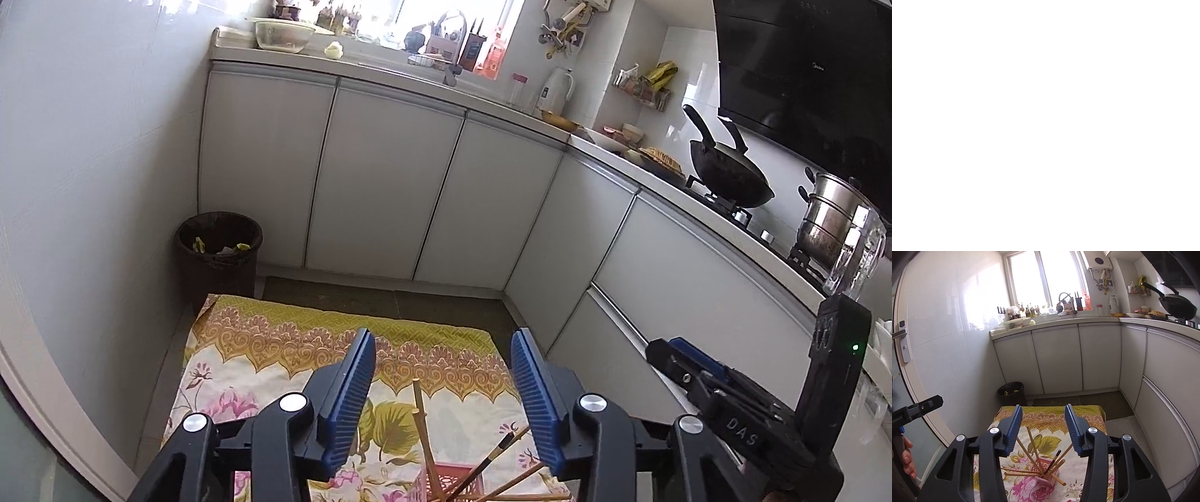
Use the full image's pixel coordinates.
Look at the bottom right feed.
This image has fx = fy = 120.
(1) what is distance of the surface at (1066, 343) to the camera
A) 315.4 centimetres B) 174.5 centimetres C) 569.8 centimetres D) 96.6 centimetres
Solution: D) 96.6 centimetres
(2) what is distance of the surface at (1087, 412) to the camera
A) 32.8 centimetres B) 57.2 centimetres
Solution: B) 57.2 centimetres
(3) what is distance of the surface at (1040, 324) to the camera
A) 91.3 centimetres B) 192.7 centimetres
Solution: A) 91.3 centimetres
